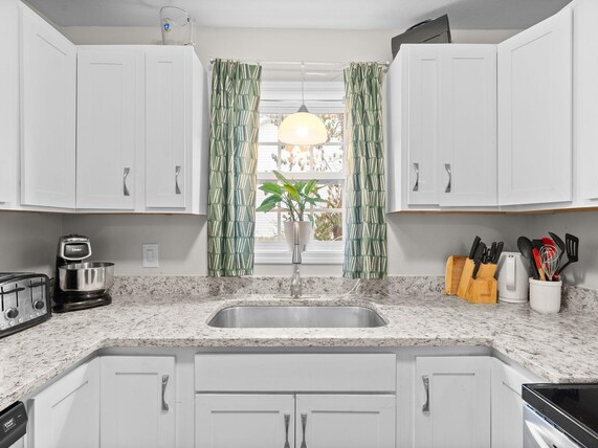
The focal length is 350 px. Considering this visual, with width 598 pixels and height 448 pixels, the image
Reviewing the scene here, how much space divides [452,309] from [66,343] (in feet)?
5.44

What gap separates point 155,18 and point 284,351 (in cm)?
196

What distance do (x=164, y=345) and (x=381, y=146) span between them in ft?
4.93

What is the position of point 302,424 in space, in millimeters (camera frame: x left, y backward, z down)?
(-12, -1337, 765)

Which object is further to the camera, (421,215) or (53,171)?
(421,215)

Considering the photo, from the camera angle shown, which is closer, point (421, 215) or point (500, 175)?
point (500, 175)

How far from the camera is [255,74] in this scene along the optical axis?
203 cm

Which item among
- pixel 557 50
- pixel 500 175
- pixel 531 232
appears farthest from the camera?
pixel 531 232

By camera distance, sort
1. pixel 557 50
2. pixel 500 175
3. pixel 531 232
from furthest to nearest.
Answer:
pixel 531 232
pixel 500 175
pixel 557 50

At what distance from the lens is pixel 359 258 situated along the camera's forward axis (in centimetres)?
201

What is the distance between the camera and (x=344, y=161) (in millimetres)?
2244

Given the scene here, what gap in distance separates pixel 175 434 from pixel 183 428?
0.13 feet

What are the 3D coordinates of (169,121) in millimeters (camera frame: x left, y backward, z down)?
(654, -1767, -514)

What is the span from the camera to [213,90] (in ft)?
6.56

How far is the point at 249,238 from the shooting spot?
2028mm

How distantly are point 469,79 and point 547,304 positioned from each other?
3.81ft

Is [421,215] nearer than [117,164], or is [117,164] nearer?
[117,164]

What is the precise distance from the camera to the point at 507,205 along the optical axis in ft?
5.73

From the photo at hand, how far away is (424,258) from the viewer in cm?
213

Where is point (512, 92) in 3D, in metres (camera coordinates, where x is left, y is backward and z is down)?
(-1.04, -1.70, -0.64)

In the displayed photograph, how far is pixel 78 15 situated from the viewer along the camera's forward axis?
78.1 inches

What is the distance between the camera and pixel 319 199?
1889 mm

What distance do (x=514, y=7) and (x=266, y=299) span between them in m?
2.11
